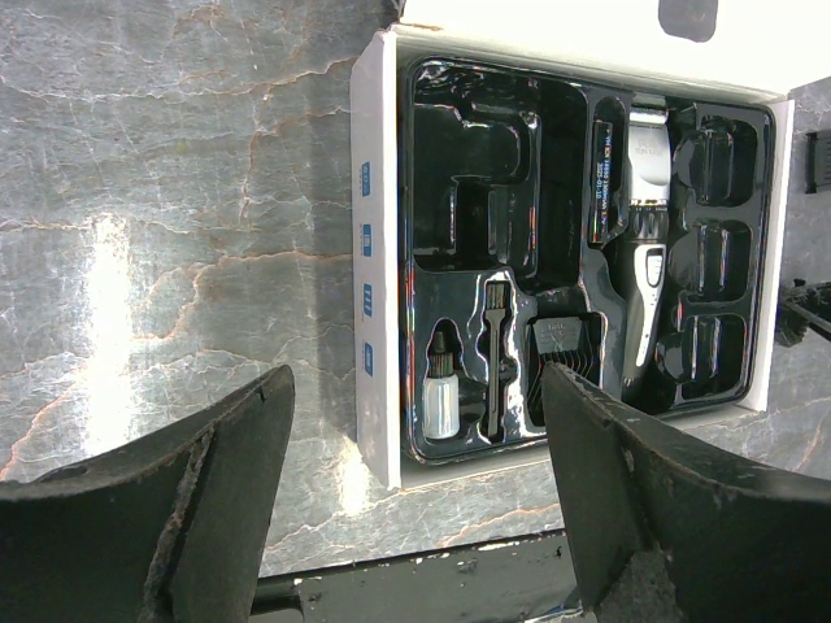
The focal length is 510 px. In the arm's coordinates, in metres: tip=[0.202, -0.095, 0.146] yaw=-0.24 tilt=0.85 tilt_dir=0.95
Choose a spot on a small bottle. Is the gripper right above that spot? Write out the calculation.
Small bottle: pixel (443, 383)
Spot straight below the gripper: (319, 323)
Error right in the picture ≈ 0.050 m
Error up in the picture ≈ -0.027 m
Picture right, in the arm's axes = (cos(yaw), sin(yaw)) = (cos(-0.24), sin(-0.24)) = (0.971, -0.238)
Picture up, in the arm's axes = (-sin(yaw), cos(yaw)) = (0.238, 0.971)
Move = error right × picture right + error up × picture up = 0.050 × (0.971, -0.238) + (-0.027) × (0.238, 0.971) = (0.042, -0.038) m
Target = tip + move = (0.202, -0.095) + (0.042, -0.038) = (0.244, -0.133) m
Distance to move = √(0.042² + (-0.038)²) = 0.057 m
Lined up (within 0.02 m)? 0.057 ≥ 0.02, so no
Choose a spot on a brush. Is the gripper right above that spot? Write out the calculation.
Brush: pixel (497, 288)
Spot straight below the gripper: (319, 323)
Error right in the picture ≈ 0.080 m
Error up in the picture ≈ 0.019 m
Picture right, in the arm's axes = (cos(yaw), sin(yaw)) = (cos(-0.24), sin(-0.24)) = (0.971, -0.238)
Picture up, in the arm's axes = (-sin(yaw), cos(yaw)) = (0.238, 0.971)
Move = error right × picture right + error up × picture up = 0.080 × (0.971, -0.238) + 0.019 × (0.238, 0.971) = (0.082, -0.001) m
Target = tip + move = (0.202, -0.095) + (0.082, -0.001) = (0.284, -0.096) m
Distance to move = √(0.082² + (-0.001)²) = 0.082 m
Lined up (within 0.02 m)? 0.082 ≥ 0.02, so no
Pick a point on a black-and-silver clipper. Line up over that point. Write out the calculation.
Black-and-silver clipper: pixel (639, 266)
Spot straight below the gripper: (319, 323)
Error right in the picture ≈ 0.178 m
Error up in the picture ≈ 0.029 m
Picture right, in the arm's axes = (cos(yaw), sin(yaw)) = (cos(-0.24), sin(-0.24)) = (0.971, -0.238)
Picture up, in the arm's axes = (-sin(yaw), cos(yaw)) = (0.238, 0.971)
Move = error right × picture right + error up × picture up = 0.178 × (0.971, -0.238) + 0.029 × (0.238, 0.971) = (0.180, -0.014) m
Target = tip + move = (0.202, -0.095) + (0.180, -0.014) = (0.382, -0.109) m
Distance to move = √(0.180² + (-0.014)²) = 0.181 m
Lined up before the move (within 0.02 m)? 0.181 ≥ 0.02, so no
